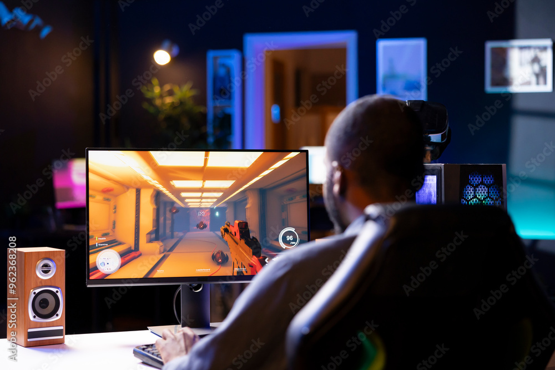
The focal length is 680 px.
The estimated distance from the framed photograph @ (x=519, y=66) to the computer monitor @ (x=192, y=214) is 12 ft.
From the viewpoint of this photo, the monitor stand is 6 ft away.
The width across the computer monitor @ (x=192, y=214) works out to 2 ft.
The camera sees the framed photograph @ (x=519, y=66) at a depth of 16 ft.
